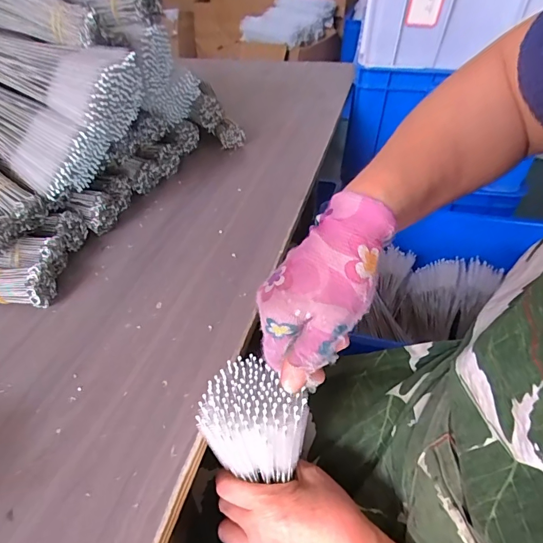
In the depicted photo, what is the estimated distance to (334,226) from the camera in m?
0.273

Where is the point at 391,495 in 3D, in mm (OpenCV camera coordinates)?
(104, 198, 345)

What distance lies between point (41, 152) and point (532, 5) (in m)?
0.804

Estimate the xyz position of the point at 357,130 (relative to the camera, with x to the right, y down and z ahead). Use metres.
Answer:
(0.167, -0.273, 0.867)

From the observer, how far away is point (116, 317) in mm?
399

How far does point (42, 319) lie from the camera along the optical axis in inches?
15.58

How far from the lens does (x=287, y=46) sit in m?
2.237

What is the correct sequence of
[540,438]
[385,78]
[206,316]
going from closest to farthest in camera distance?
[540,438]
[206,316]
[385,78]

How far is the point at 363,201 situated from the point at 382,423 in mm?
227

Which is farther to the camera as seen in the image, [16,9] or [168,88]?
[168,88]

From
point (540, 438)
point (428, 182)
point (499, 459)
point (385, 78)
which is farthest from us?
point (385, 78)

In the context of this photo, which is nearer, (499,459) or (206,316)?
(499,459)

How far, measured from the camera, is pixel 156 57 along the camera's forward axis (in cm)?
56.5

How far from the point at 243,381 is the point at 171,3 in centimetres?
274.8

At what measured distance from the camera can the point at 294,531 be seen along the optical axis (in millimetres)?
285

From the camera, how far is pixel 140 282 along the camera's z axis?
1.450 ft

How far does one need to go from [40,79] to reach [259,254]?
297 millimetres

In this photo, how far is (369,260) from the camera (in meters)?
0.267

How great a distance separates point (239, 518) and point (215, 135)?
567 millimetres

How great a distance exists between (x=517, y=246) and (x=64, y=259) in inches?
33.32

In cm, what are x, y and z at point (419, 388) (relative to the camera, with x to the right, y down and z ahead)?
(13.9, 11.4, 38.7)

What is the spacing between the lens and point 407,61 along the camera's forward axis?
837 millimetres

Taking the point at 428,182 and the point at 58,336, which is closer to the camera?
the point at 428,182
